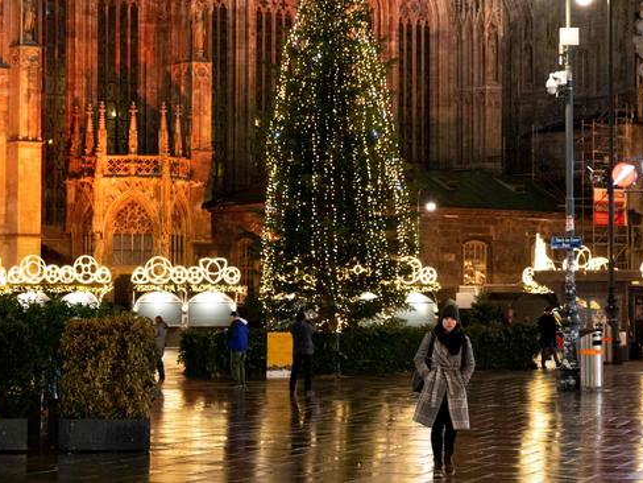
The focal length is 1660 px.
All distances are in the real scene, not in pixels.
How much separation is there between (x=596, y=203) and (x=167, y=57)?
17.8 m

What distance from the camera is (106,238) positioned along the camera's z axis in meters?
53.1

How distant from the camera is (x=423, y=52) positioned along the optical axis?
214 ft

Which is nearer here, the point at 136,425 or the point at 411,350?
the point at 136,425

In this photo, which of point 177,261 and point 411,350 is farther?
point 177,261

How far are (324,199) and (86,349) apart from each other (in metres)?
18.2

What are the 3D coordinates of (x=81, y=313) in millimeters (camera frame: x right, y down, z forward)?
(-2939, 878, 20209)

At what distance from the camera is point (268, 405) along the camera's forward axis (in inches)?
1067

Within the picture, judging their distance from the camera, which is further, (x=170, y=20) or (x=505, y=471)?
(x=170, y=20)

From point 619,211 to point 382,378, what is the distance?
12689 mm

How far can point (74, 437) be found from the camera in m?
18.9

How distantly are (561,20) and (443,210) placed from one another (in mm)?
13606

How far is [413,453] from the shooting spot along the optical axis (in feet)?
62.5

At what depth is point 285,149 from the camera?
36991mm

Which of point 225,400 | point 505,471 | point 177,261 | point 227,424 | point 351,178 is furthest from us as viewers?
point 177,261

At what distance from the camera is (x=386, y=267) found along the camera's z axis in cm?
3710

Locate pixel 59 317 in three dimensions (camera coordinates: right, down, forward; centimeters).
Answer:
(-311, 90, 1967)

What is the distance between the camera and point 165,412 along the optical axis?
83.5ft

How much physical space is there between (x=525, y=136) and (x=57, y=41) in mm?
20935

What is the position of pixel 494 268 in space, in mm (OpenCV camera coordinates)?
(6214, 969, 59610)

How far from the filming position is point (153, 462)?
18013 millimetres

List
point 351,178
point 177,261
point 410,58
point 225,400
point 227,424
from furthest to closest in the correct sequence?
point 410,58, point 177,261, point 351,178, point 225,400, point 227,424

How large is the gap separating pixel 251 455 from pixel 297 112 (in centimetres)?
1895
